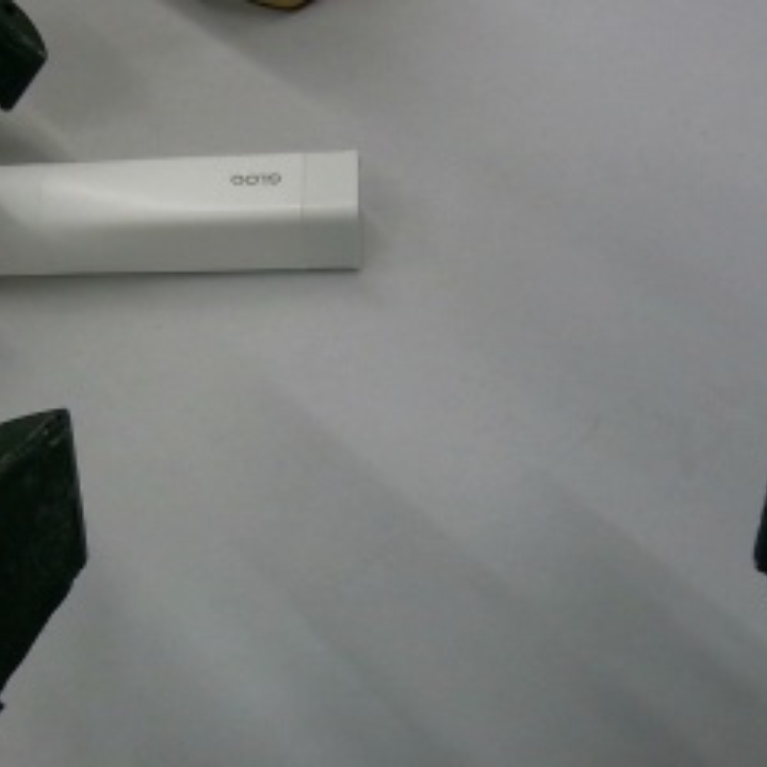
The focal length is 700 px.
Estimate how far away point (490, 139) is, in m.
0.17
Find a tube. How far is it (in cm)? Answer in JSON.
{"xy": [158, 212], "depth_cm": 14.5}
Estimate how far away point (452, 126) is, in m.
0.18
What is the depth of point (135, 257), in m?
0.15
